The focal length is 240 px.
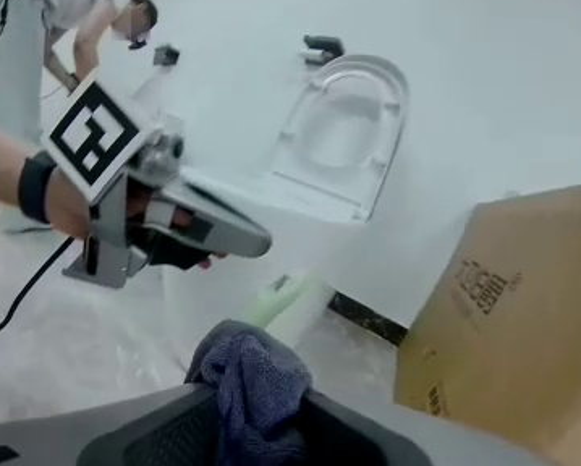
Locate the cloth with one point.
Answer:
[246,390]

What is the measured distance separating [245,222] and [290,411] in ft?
0.515

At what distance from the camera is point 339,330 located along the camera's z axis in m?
0.927

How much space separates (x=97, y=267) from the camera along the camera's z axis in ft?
0.561

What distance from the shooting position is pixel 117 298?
0.606 meters

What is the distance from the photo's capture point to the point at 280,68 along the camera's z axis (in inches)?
43.65

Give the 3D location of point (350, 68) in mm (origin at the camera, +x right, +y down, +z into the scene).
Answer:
(206, -544, 749)

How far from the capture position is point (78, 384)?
31.7 centimetres

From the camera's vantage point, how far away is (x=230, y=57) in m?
1.215

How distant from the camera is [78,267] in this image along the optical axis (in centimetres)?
17.1

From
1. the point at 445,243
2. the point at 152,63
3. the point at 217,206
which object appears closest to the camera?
the point at 217,206

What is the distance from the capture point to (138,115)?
0.133m

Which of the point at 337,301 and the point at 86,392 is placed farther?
the point at 337,301

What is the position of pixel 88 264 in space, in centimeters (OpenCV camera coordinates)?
(-17.6, 2.3, 17.1)

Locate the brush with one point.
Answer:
(284, 301)

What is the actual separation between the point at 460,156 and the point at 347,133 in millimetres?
465

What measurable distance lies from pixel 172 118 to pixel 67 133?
1.209m

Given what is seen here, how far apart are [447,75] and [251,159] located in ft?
3.054

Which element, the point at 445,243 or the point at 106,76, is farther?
the point at 445,243
